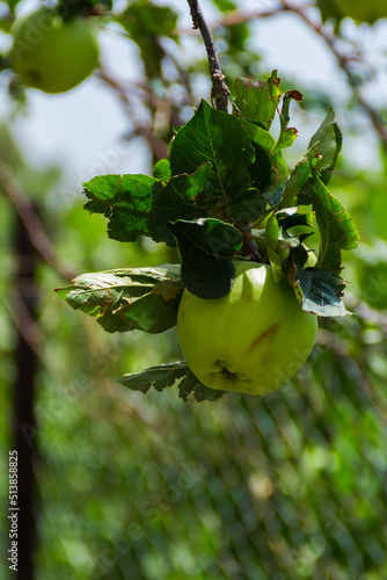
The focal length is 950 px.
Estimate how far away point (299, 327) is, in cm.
48.2
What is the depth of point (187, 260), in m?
0.470
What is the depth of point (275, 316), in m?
0.473
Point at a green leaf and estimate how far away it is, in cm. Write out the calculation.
Pixel: (128, 297)
Edges: (58, 294), (179, 298)
Apparent size = √((179 − 58)² + (298 − 294)²) = 121 px
True size ≈ 6.3 cm
Depth = focal length × true size / apparent size = 950 × 6.3 / 121 = 49.5 cm
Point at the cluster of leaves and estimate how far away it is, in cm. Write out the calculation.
Pixel: (221, 217)
Edges: (87, 312), (340, 133)
Apparent size = √((340 − 87)² + (312 − 133)²) = 310 px
True size ≈ 15.7 cm
Depth = focal length × true size / apparent size = 950 × 15.7 / 310 = 48.1 cm
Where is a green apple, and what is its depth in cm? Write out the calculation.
Pixel: (246, 333)
Edges: (182, 347), (315, 318)
Apparent size = √((315 − 182)² + (347 − 318)²) = 136 px
True size ≈ 6.9 cm
Depth = focal length × true size / apparent size = 950 × 6.9 / 136 = 48.2 cm
